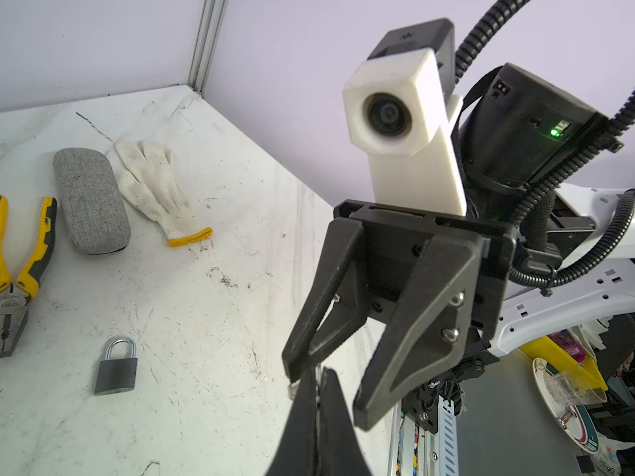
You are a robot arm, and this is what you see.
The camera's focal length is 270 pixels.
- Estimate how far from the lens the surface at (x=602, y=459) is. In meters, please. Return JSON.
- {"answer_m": 0.650}
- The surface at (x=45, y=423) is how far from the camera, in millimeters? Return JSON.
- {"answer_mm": 239}
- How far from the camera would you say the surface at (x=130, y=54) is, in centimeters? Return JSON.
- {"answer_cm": 51.2}
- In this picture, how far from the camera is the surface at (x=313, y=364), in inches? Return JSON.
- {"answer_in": 5.1}
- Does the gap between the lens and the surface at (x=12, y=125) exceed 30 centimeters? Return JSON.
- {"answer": true}
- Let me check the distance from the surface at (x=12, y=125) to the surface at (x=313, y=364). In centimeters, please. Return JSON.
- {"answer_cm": 52.5}
